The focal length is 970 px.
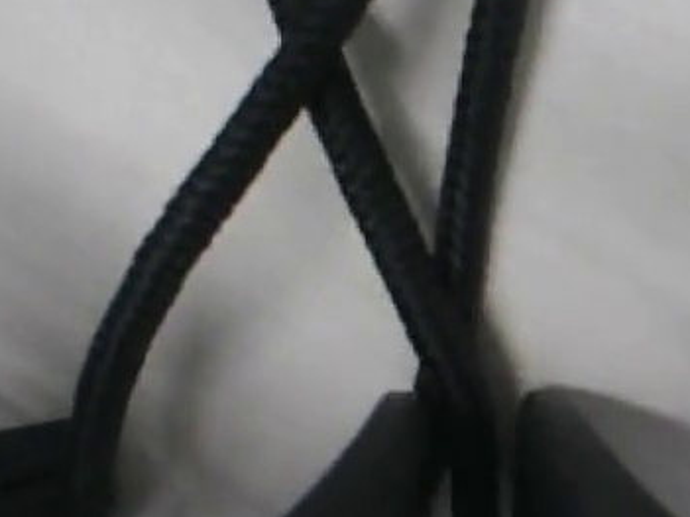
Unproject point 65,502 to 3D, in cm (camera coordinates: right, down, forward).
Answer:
(-4.0, 3.5, 14.8)

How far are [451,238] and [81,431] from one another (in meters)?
0.062

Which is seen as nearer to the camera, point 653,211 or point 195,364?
point 653,211

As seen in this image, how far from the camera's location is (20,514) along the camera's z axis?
14.3cm

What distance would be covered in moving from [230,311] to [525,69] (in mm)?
56

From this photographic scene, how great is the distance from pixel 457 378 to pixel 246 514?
0.164 ft

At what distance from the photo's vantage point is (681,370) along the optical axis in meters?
0.113

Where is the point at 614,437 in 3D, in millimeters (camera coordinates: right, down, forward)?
(33, 22, 118)

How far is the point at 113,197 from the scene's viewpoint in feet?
0.486

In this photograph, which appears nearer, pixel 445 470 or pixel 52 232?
pixel 445 470

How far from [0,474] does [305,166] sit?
59mm

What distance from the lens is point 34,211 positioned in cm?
15.6

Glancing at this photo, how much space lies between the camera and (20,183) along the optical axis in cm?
15.6

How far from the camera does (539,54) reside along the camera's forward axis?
0.114m

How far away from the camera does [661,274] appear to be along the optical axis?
0.112 meters

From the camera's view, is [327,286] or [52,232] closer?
[327,286]

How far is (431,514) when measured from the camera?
11.5 centimetres
